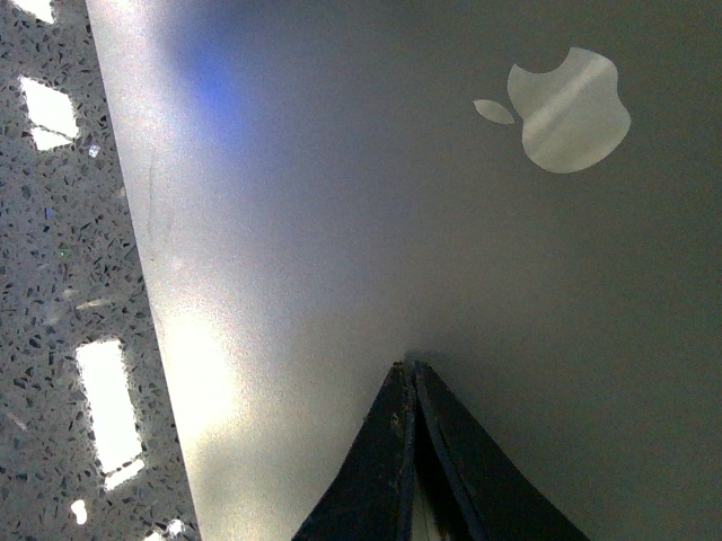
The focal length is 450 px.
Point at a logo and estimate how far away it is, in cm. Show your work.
Location: (564, 107)
Endpoints: (558, 67), (586, 166)
Size in the image = sqrt((586 - 558)^2 + (166 - 67)^2) = 103 px
Physical size ≈ 2.6 cm
Distance = focal length * physical size / size in the image = 450 * 2.6 / 103 = 11.4 cm
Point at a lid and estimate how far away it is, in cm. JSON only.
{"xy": [340, 225], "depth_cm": 10.6}
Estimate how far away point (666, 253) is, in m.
0.105
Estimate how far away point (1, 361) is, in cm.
11.4
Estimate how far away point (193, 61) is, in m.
0.111
